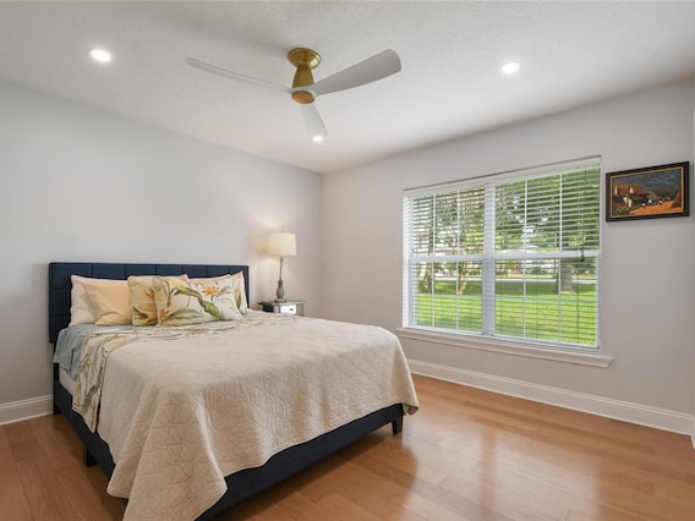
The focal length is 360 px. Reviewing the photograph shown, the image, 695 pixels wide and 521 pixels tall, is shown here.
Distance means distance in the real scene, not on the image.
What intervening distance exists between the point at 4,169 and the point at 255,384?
8.53ft

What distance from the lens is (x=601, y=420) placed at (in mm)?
2641

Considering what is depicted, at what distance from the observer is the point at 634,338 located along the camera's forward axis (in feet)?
8.54

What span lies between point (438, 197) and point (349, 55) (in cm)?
197

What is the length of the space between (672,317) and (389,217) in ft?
8.72

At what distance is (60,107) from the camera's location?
9.59 ft

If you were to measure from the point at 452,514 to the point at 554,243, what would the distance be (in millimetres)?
2290

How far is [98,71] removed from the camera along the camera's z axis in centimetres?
252

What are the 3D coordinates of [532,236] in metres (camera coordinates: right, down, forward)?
(1.64, -0.21, 3.14)

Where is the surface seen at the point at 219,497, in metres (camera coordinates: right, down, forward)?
(-0.49, 0.91, 1.41)

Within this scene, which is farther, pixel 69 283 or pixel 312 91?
pixel 69 283

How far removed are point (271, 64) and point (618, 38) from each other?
2073mm

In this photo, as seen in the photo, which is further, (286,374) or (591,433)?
(591,433)

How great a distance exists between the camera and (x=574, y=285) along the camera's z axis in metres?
2.93

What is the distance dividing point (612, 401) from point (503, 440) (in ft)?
3.44

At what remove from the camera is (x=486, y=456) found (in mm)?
2139

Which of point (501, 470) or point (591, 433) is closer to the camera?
point (501, 470)

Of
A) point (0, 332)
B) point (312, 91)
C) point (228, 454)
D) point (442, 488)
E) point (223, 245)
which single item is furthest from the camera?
point (223, 245)

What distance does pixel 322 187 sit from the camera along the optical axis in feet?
16.4

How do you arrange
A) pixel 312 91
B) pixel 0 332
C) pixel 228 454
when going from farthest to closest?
pixel 0 332
pixel 312 91
pixel 228 454

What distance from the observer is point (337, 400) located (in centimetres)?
205

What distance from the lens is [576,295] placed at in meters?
2.91

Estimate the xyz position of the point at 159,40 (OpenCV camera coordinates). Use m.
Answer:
(-1.10, -1.29, 2.16)
